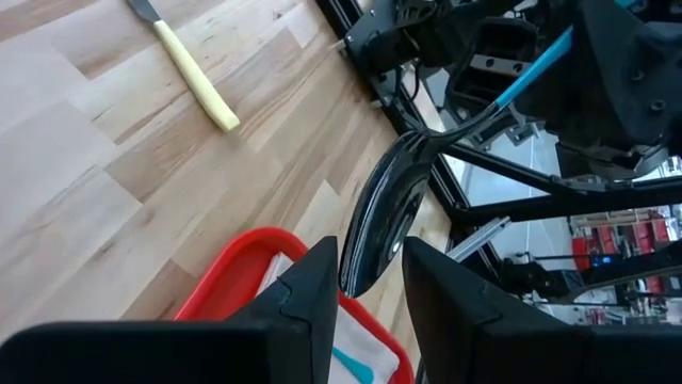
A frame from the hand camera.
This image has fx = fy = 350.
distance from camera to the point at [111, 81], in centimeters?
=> 27.1 centimeters
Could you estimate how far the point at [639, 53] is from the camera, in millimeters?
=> 161 millimeters
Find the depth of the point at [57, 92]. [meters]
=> 0.244 meters
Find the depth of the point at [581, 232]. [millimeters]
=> 4980 millimeters
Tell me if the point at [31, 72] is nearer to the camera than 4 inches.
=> Nope
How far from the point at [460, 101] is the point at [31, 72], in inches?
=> 11.8 inches
